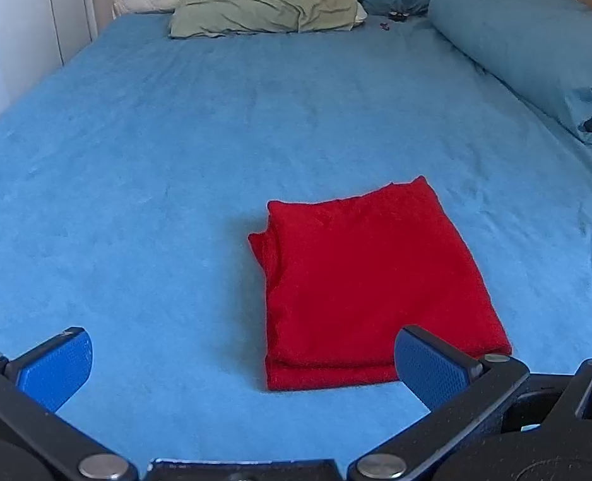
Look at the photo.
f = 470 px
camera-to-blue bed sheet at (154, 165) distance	687 mm
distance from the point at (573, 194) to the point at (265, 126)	519 mm
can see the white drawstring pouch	N
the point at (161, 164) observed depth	686 mm
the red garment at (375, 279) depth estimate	452 mm
